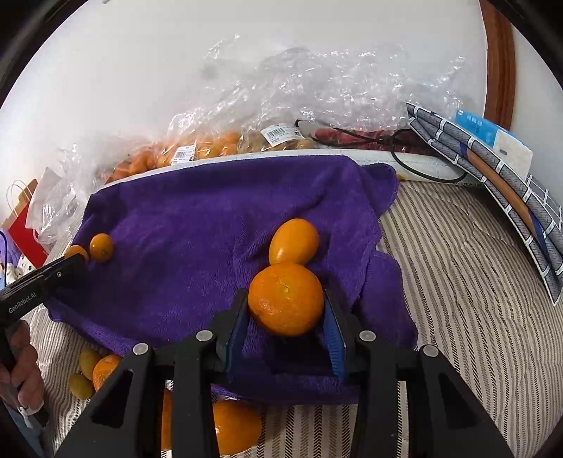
Query: Find the depth of point (x=121, y=214).
Result: About 244 millimeters from the camera.
Query: How far from the camera would you say point (x=456, y=241) is?
Result: It's about 161 millimeters away.
Query: How far off is point (x=377, y=347) from whoever took this picture?
Result: Around 68 millimeters.
Query: Work out how far point (x=236, y=248) is from the camera's viewpoint.
Result: 176 millimeters.
